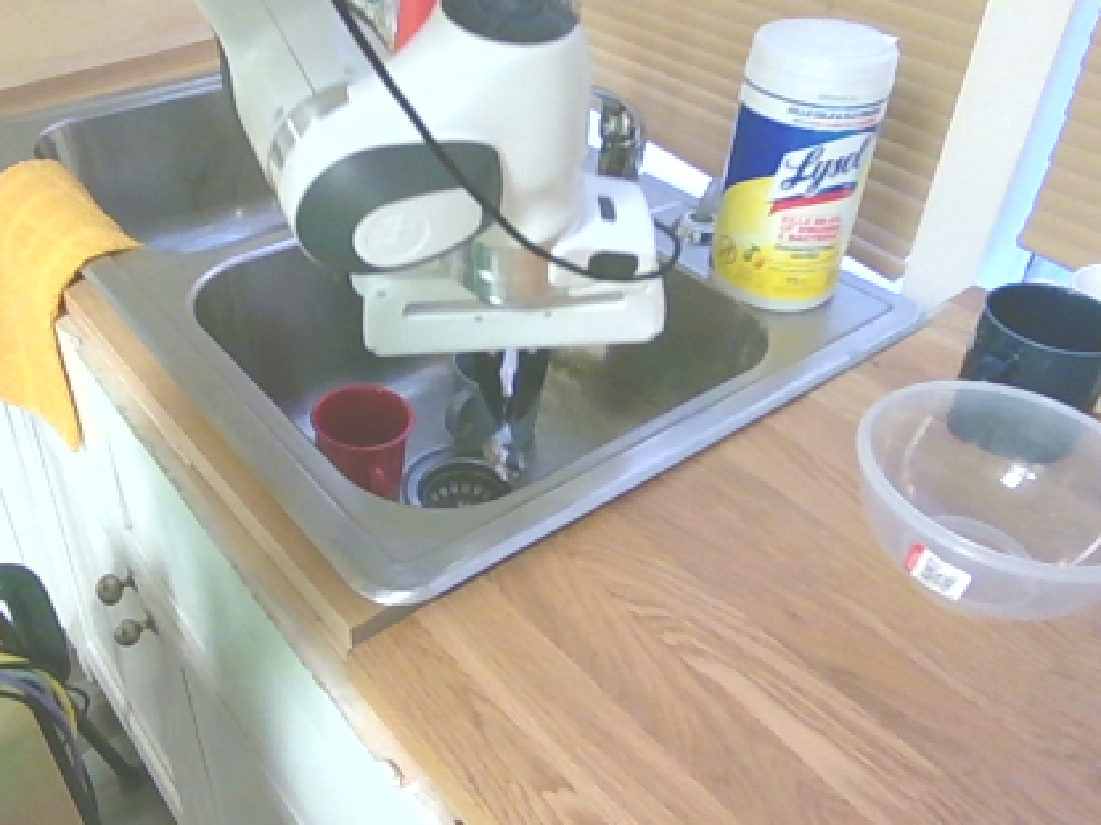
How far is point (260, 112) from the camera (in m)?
0.55
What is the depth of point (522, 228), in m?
0.57
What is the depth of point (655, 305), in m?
0.65
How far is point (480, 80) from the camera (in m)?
0.50
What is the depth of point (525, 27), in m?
0.49
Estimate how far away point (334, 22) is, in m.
0.56
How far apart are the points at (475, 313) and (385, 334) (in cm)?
6.2
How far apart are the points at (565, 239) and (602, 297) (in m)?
0.08
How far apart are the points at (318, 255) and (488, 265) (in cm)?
11.1
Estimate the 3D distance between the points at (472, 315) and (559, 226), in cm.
10.6
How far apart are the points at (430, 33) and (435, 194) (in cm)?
7.8
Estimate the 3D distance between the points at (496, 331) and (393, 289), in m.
0.08
